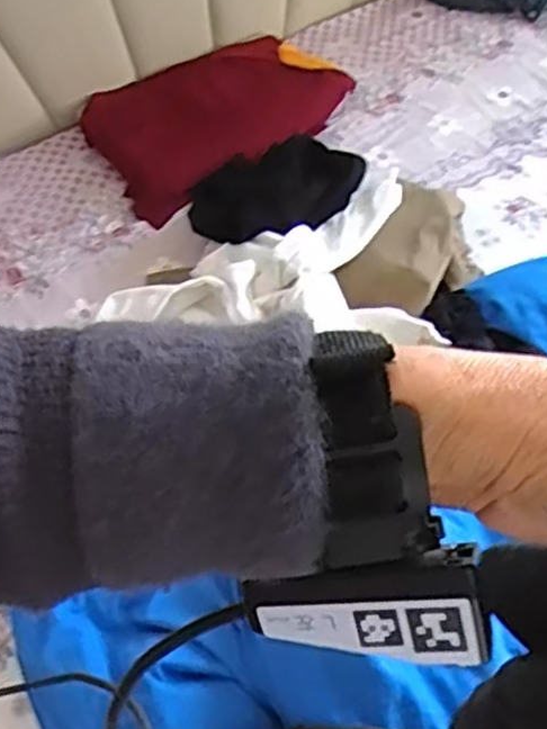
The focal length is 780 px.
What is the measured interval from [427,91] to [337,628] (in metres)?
1.308

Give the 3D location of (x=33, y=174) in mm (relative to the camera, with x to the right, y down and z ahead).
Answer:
(-404, -318, 1279)

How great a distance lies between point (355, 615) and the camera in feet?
0.766

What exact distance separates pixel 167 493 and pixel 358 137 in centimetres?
121.6

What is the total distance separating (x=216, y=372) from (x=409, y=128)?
123.6 centimetres

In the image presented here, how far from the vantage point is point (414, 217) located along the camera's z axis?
1.068m

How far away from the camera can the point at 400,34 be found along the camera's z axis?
1494mm

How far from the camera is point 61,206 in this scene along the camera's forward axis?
4.064 ft

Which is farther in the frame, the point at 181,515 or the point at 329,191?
the point at 329,191

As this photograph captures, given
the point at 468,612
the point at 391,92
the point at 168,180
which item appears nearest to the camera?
the point at 468,612

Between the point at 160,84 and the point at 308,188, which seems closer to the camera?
the point at 308,188

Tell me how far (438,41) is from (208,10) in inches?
17.68

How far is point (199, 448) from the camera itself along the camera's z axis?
7.89 inches

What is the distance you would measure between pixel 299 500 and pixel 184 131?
116.5 centimetres

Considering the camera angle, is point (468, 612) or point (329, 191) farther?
point (329, 191)

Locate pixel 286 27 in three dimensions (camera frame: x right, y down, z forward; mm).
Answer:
(27, -675, 1513)

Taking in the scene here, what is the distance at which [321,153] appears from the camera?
1.151 metres

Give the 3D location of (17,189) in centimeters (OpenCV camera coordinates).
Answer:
(-43.0, -29.3, 127.9)

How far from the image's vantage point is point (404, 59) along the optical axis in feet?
4.749

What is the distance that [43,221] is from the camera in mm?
1234

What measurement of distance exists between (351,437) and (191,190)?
1.100 metres

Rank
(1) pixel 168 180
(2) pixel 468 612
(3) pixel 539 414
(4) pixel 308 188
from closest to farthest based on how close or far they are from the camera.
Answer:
1. (3) pixel 539 414
2. (2) pixel 468 612
3. (4) pixel 308 188
4. (1) pixel 168 180

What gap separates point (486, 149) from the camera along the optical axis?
129.7 centimetres
